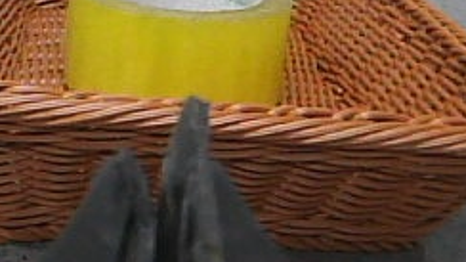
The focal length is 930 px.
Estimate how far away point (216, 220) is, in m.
0.097
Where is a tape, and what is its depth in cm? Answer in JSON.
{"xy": [153, 27], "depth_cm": 40.3}
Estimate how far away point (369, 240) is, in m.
0.349
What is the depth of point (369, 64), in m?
0.475
